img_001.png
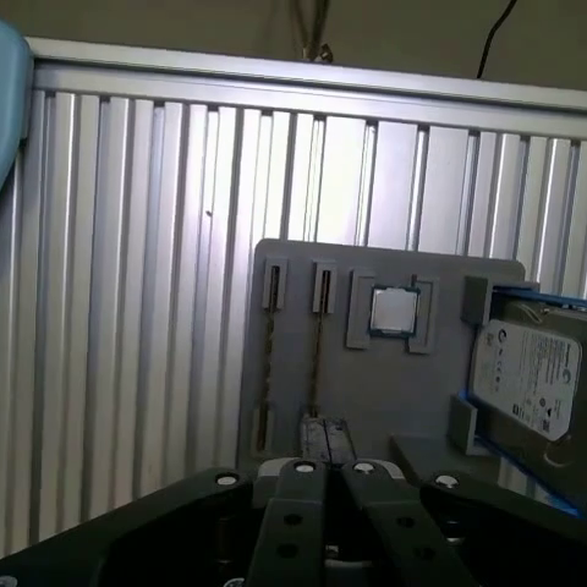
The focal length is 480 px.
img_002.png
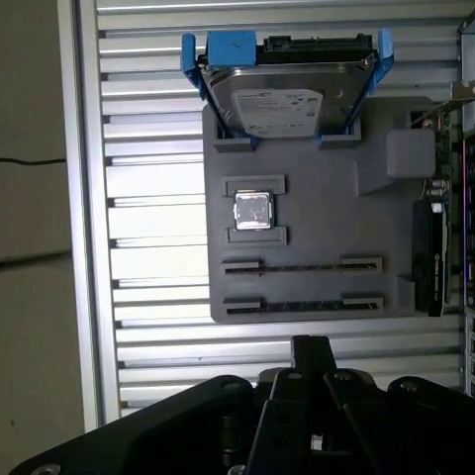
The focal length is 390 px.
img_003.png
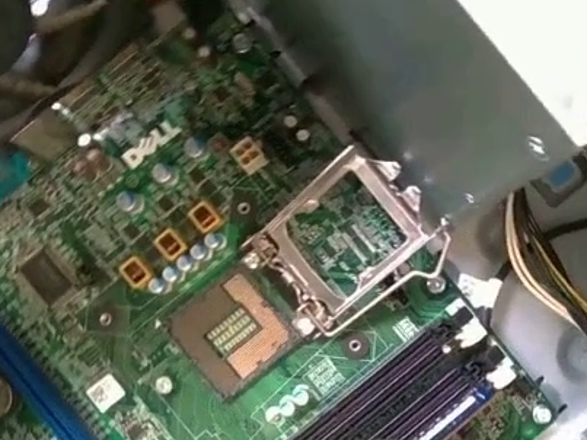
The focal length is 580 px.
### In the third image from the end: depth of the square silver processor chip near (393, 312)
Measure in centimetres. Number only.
35.5

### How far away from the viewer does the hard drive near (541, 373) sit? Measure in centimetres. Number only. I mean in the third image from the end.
28.1

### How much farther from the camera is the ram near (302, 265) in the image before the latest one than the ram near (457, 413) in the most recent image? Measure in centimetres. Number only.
14.2

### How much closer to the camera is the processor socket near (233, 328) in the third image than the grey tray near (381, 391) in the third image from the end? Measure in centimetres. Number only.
12.9

